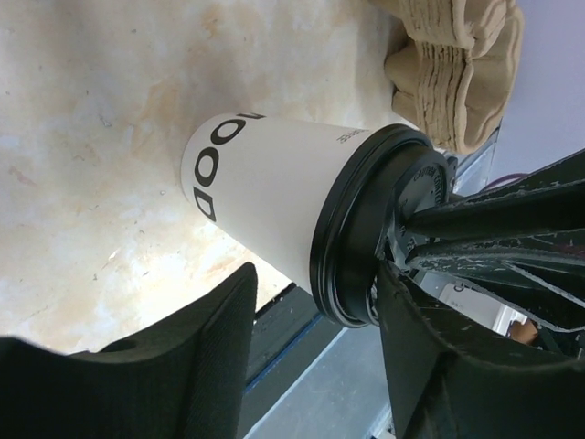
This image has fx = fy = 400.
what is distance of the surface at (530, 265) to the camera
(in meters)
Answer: 0.144 meters
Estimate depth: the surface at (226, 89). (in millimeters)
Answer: 217 millimeters
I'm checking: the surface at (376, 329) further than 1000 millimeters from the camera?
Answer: no
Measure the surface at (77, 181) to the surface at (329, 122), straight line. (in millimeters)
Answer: 183 millimeters
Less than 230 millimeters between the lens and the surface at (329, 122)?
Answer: no
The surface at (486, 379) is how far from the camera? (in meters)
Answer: 0.051 meters
